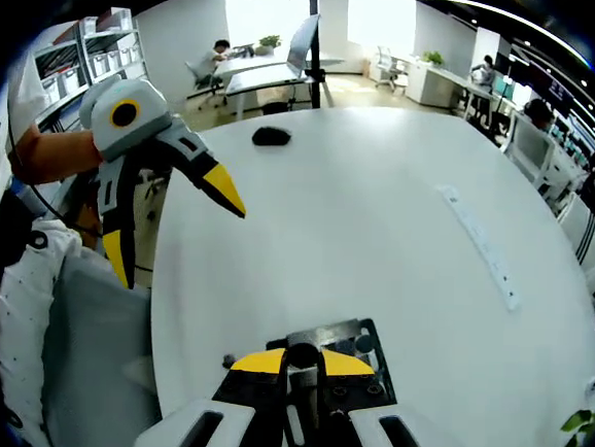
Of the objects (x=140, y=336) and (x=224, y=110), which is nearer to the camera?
(x=140, y=336)

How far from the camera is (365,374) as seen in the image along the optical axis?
0.073 meters

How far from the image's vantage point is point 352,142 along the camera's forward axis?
515 millimetres

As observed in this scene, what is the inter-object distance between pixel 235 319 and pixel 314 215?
206 millimetres

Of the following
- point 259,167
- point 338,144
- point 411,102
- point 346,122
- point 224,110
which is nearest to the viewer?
point 259,167

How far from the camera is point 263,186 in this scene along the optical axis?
415 mm

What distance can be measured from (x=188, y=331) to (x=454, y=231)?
475mm

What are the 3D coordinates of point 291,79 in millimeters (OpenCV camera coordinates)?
(-18, -475, 606)

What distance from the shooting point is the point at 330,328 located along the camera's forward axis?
20.8 centimetres

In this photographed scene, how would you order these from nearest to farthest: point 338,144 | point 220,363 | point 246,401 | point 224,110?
1. point 246,401
2. point 220,363
3. point 338,144
4. point 224,110

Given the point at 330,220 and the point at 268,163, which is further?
the point at 268,163

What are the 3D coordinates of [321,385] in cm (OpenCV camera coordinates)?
(1.0, 6.4, 6.9)

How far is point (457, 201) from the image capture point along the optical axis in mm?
385

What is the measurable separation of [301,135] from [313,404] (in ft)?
1.841

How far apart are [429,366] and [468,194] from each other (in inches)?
15.92

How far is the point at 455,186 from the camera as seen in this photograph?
0.415m

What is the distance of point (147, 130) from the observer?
0.468 feet

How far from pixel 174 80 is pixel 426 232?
4195mm

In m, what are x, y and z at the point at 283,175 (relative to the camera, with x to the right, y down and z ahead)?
(-0.028, -0.097, 0.434)

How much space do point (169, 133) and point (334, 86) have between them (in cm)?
380.4

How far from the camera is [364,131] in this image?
0.557m

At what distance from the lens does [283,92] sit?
8.983 ft

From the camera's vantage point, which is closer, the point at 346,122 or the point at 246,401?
the point at 246,401
